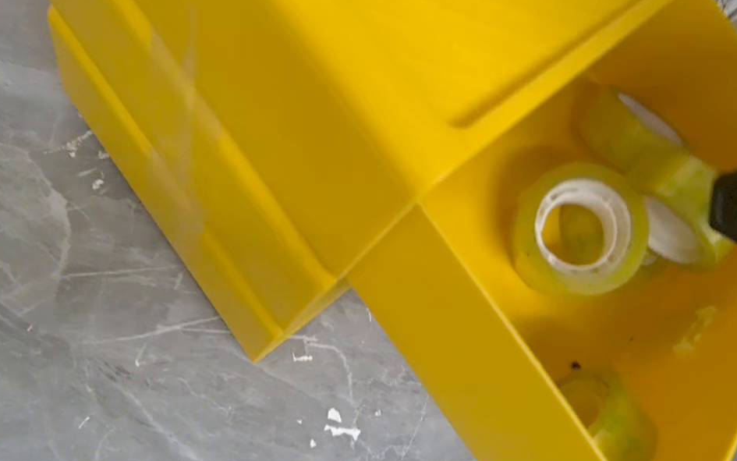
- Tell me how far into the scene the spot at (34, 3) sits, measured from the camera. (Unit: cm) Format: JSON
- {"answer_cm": 35.3}
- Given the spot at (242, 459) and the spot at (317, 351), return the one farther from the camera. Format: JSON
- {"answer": "spot at (317, 351)"}
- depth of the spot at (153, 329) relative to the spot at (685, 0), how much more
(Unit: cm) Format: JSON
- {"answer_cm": 5.7}
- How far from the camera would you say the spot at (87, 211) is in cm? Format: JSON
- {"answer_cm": 31.3}
